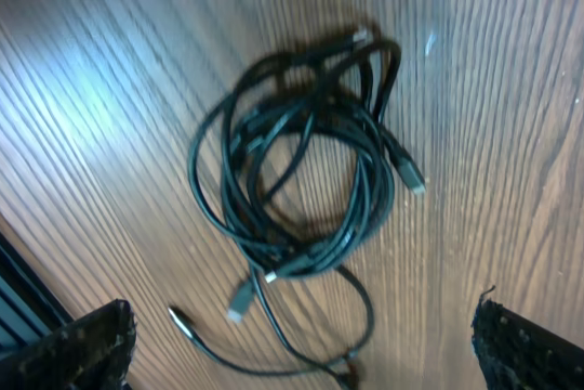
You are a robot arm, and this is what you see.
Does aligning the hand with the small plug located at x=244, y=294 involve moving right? no
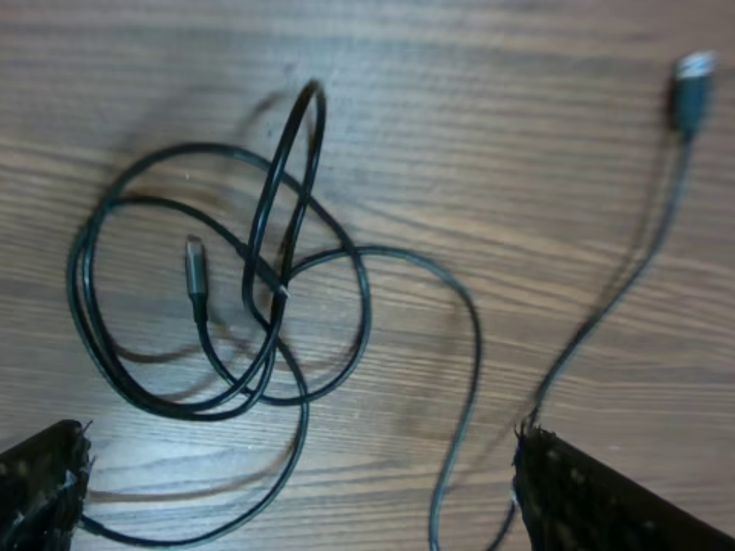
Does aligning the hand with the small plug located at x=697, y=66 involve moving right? yes
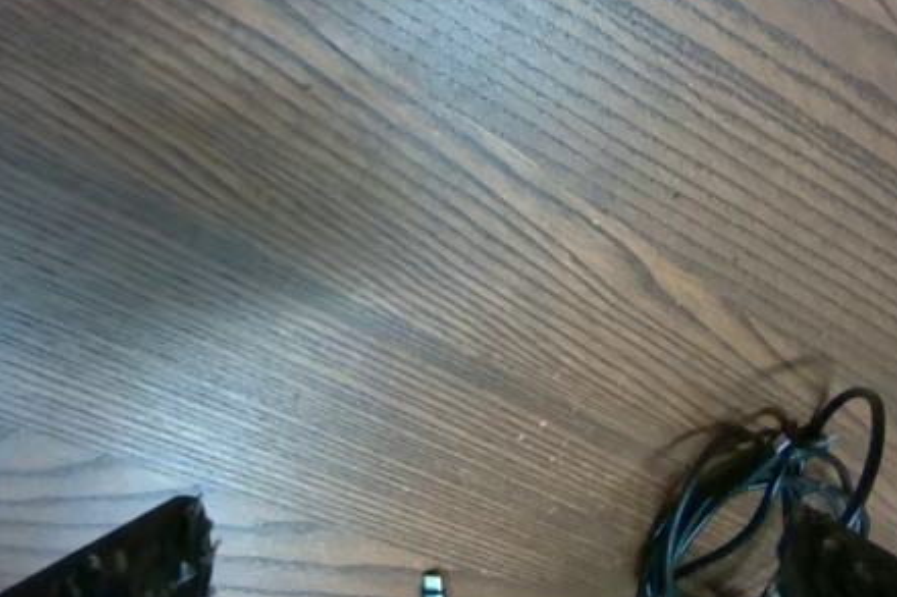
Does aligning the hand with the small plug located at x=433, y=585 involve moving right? no
